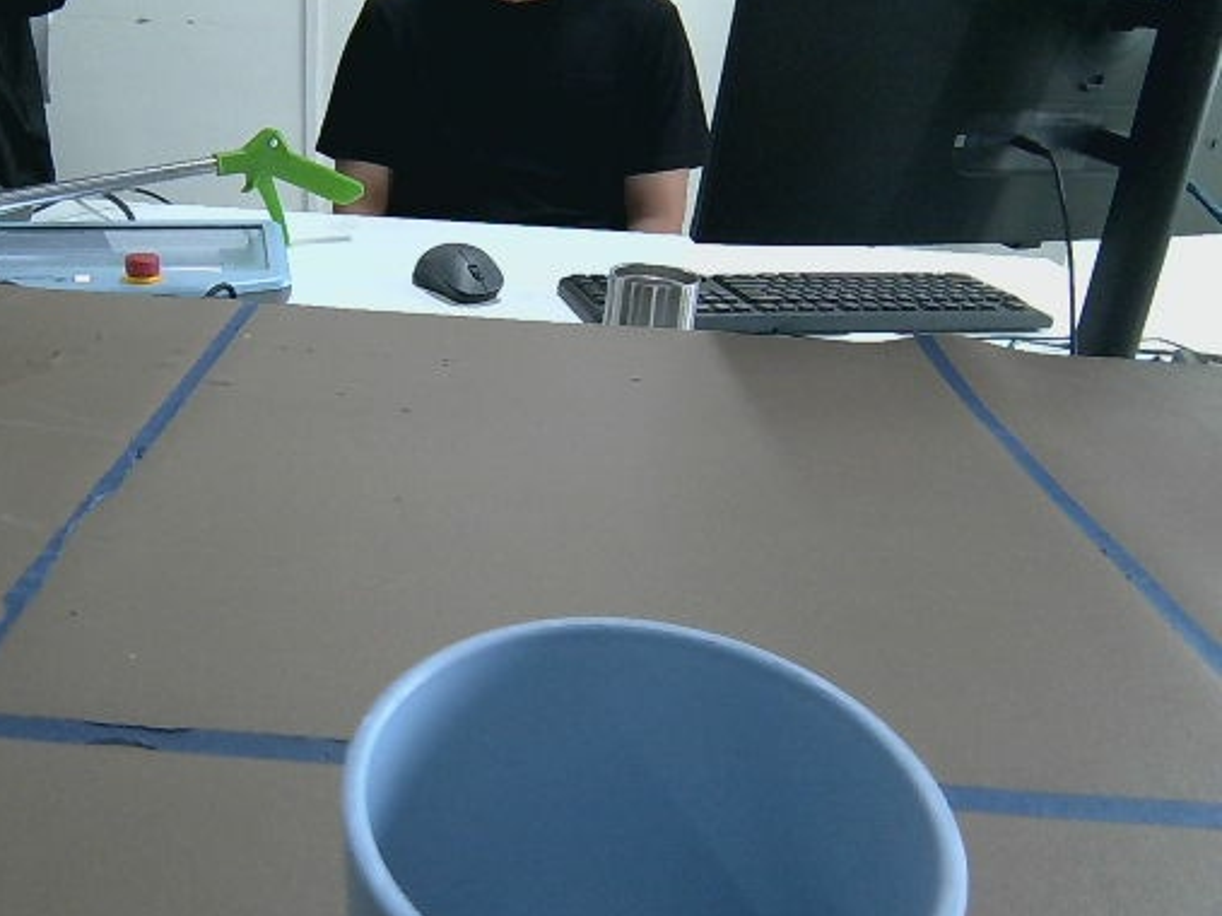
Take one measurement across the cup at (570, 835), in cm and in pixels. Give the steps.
Real size ≈ 7.8 cm
Edge pixels: (345, 835), (960, 835)
Size in pixels = 960 - 345 = 615 px
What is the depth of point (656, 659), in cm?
17.4
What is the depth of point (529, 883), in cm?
18.8
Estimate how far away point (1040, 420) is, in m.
0.561
